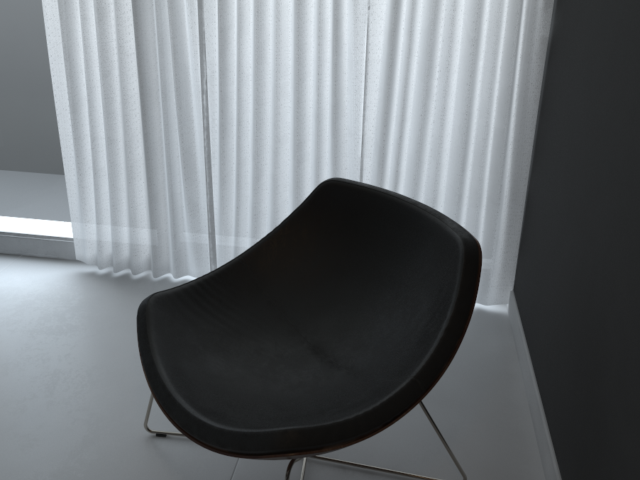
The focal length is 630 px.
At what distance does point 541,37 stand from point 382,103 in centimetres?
59

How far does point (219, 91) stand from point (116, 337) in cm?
97

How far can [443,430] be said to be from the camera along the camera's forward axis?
76.9 inches

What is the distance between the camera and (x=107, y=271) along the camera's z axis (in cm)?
278

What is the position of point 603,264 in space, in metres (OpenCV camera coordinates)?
(0.64, 0.05, 1.40)

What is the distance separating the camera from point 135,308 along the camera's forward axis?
8.27ft

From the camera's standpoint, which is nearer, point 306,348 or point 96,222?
point 306,348

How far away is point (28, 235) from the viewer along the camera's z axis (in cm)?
285

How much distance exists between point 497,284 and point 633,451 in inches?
53.1

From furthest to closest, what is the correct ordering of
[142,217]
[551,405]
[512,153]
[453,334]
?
[142,217], [512,153], [551,405], [453,334]

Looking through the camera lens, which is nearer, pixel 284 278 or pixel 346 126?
pixel 284 278

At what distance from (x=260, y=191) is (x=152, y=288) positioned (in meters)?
0.63

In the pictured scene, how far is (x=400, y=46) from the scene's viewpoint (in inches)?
86.1

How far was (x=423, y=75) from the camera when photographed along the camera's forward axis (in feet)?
7.11

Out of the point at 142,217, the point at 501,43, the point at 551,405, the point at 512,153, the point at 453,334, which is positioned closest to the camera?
the point at 453,334

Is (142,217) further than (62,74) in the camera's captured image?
Yes

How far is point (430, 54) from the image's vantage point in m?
2.12

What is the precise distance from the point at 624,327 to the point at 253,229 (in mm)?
1570

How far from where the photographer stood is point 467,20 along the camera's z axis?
2.11 m

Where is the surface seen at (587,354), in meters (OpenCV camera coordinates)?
(0.63, 0.27, 1.49)

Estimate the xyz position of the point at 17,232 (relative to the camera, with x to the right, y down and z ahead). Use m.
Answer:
(-1.36, -0.04, 2.86)

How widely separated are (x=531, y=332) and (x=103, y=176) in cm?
176

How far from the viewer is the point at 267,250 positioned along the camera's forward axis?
6.37 ft
